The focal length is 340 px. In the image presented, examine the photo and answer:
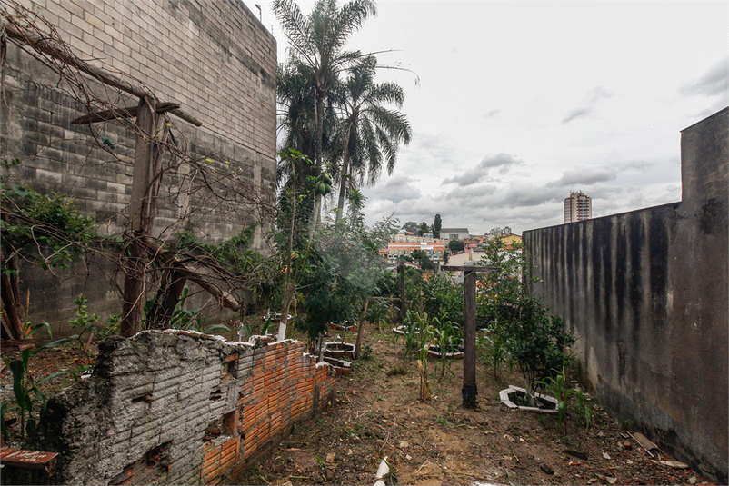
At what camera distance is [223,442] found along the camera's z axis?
250cm

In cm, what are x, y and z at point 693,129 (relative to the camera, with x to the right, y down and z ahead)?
(269, -93, 277)

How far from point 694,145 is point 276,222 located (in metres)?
4.66

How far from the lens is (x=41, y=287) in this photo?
13.6 ft

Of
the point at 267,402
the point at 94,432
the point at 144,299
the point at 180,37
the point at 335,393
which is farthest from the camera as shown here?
the point at 180,37

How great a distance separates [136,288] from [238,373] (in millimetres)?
990

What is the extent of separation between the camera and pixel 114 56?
5.00 m

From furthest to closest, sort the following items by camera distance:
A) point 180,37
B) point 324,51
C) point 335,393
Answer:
1. point 324,51
2. point 180,37
3. point 335,393

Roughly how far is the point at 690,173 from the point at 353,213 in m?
3.70

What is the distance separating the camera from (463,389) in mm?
4367

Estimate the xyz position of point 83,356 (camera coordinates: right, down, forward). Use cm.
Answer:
(-319, 129, 383)

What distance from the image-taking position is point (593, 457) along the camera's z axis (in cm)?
320

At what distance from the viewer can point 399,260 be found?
29.3 feet

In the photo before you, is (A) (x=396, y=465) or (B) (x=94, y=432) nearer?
(B) (x=94, y=432)

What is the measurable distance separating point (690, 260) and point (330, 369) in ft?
11.9

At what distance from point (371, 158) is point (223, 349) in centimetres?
1163

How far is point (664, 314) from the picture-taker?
3.01 meters

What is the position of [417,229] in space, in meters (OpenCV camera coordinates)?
(9.63, -2.47, 61.12)

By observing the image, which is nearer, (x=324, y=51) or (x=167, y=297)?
(x=167, y=297)

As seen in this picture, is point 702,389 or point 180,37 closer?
point 702,389

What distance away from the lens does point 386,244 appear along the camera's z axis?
5387 mm

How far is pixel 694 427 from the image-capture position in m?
2.64

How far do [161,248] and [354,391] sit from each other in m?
3.27
